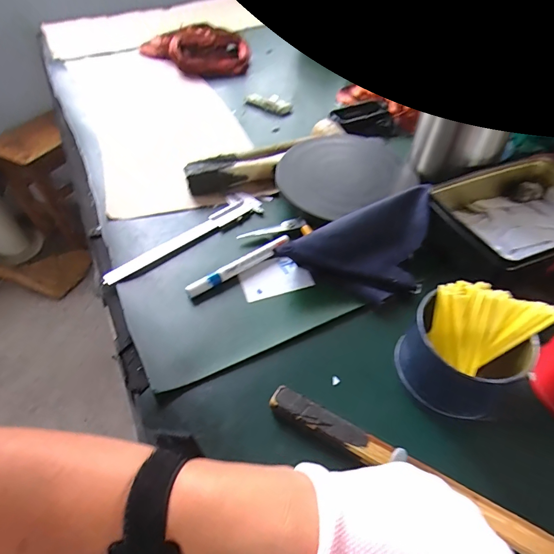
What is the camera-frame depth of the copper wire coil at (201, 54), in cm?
94.0
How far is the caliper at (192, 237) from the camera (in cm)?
50.4
